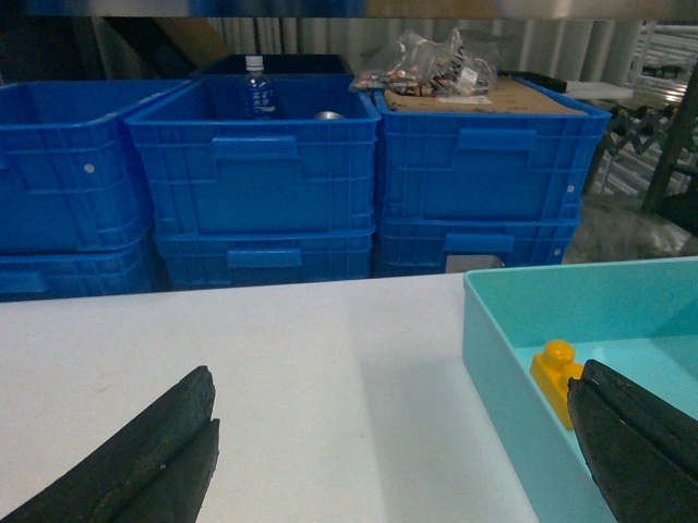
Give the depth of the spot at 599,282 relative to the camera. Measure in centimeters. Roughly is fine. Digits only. 46
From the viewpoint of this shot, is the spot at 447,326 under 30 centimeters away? no
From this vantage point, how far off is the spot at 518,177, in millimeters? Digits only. 640
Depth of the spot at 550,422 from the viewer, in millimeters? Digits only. 278
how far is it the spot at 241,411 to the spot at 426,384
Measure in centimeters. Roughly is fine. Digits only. 18
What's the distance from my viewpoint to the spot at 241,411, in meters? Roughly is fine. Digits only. 0.41
